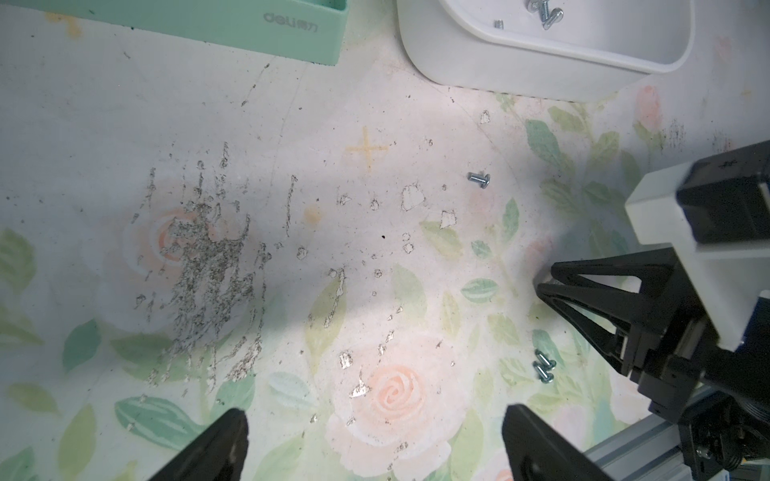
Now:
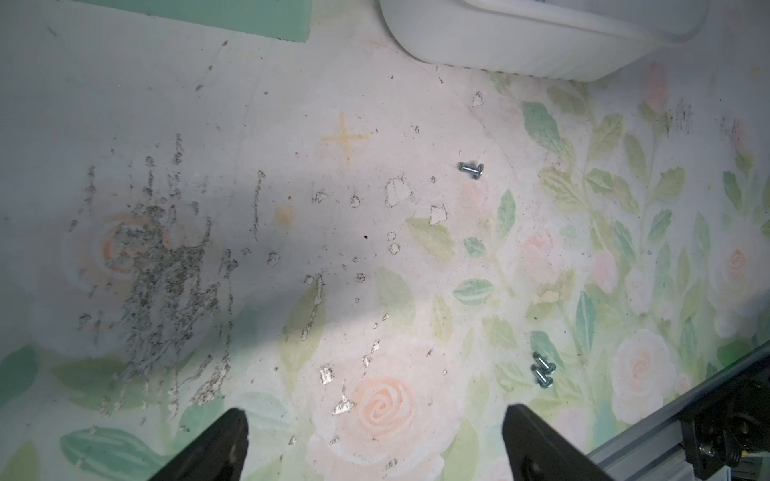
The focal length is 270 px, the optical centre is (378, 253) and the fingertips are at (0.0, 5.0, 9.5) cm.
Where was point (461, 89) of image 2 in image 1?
[471, 107]
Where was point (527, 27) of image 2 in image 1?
[530, 57]
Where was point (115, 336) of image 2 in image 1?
[165, 315]
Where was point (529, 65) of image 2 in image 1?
[531, 88]
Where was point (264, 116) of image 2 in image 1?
[298, 128]
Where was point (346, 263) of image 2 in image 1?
[365, 259]
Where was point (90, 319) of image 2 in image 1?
[145, 300]
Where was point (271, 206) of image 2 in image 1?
[302, 206]
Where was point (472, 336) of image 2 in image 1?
[478, 332]
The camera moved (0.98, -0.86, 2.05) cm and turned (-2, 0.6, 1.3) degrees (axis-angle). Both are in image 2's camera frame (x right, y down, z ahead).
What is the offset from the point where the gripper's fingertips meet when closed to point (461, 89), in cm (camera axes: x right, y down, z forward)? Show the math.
Same point in image 1: (471, 107)
Lens distortion: small
With the camera's turn undone = (471, 107) rotated by (2, -0.6, -1.3) degrees = (466, 93)
Shift in x = 466 − 461 = 5 px, too small to triangulate
Estimated depth ≈ 20.8 cm
Right of the camera ≈ 6.5 cm
Down from the camera ≈ -11.9 cm
From the fingertips = (right, down, depth) − fingertips = (6.5, -11.9, 20.8) − (0.0, 5.0, 9.5) = (6.5, -16.9, 11.3) cm
If I closed now, would that point be between the fingertips? no
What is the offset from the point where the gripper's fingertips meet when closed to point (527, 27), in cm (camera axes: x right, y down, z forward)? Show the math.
Same point in image 1: (530, 57)
Lens distortion: small
With the camera's turn undone = (530, 57) rotated by (2, -0.6, -1.3) degrees = (526, 40)
Shift in y = 40 − 27 = 13 px
Pixels from centre = 40 − 253 = -213 px
Depth = (focal length × move down − pixels from centre × move ahead) ÷ shift = (270 × (-0.86) − (-213) × 2.05) ÷ 13 = (-232.2 − (-436.65)) ÷ 13 = 204.45 ÷ 13 = 15.7 cm
Right of the camera ≈ 8.7 cm
Down from the camera ≈ -12.3 cm
From the fingertips = (right, down, depth) − fingertips = (8.7, -12.3, 15.7) − (0.0, 5.0, 9.5) = (8.7, -17.3, 6.2) cm
If I closed now, would that point be between the fingertips? no
